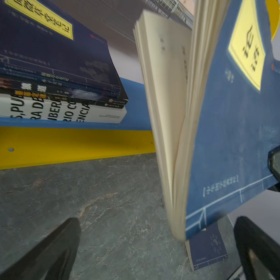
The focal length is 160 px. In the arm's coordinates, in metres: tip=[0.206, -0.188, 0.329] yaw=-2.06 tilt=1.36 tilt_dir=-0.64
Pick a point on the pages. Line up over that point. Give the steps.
Pages: at (159, 97)
Spot straight below the gripper: (152, 229)
Error right in the image ≈ -0.033 m, after correcting for the viewing angle (in raw pixels, the point is right of the landing spot)
Error up in the image ≈ 0.038 m
Image right, in the arm's axes = (cos(yaw), sin(yaw)) = (cos(-2.06), sin(-2.06)) = (-0.470, -0.883)
Image up, in the arm's axes = (-sin(yaw), cos(yaw)) = (0.883, -0.470)
Move = error right × image right + error up × image up = -0.033 × (-0.470, -0.883) + 0.038 × (0.883, -0.470) = (0.049, 0.011) m
New position = tip + move = (0.206, -0.188) + (0.049, 0.011) = (0.255, -0.177) m
Length of the move = √(0.049² + 0.011²) = 0.050 m
Already lined up (within 0.02 m)? 0.050 ≥ 0.02, so no
